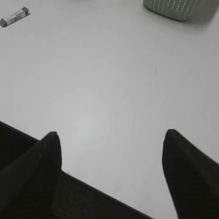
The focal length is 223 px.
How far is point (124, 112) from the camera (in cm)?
37.6
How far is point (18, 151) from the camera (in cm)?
107.6
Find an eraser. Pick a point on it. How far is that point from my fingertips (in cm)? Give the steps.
Where the fingertips would meet: pixel (113, 147), depth ≈ 12.1 cm
Eraser: pixel (14, 17), depth ≈ 46.8 cm
Forward = object depth − fingertip depth = 46.8 − 12.1 = 34.7 cm
Right of the fingertips ≈ -20.9 cm
Down from the fingertips ≈ -19.9 cm
Straight-line distance = √(forward² + right² + down²) = √(34.7² + (-20.9)² + (-19.9)²) = 45.1 cm
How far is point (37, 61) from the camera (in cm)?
42.6
